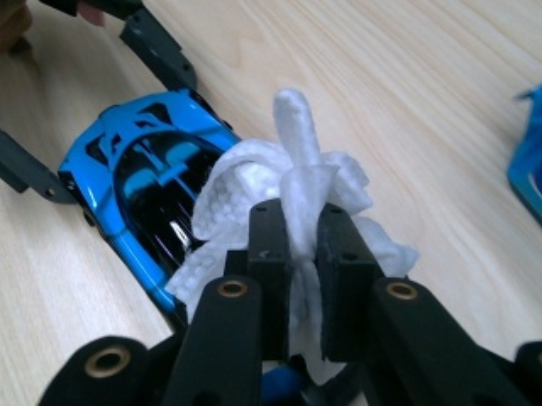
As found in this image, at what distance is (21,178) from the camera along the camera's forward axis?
135 mm

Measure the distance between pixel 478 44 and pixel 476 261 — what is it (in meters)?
0.125

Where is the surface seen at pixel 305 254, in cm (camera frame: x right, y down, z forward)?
(0.8, 1.3, 9.1)

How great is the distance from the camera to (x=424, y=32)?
0.677 ft

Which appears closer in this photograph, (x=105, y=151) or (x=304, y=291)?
(x=304, y=291)

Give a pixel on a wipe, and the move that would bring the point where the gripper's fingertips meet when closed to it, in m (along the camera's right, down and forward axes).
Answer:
(297,192), offset (0.002, -0.012, -0.015)

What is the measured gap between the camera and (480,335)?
0.136 meters

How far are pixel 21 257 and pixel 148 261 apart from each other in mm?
74

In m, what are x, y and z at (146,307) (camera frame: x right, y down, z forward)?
(-0.049, 0.041, 0.142)

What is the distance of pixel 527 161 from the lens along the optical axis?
0.149 meters

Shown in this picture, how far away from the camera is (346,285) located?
0.074 m

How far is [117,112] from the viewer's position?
6.22 inches

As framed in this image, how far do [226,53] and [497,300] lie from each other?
17.4 cm

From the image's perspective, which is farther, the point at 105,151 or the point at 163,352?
the point at 105,151

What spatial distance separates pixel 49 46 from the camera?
20.7 centimetres

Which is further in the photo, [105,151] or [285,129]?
[105,151]

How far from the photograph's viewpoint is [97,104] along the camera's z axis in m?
0.188
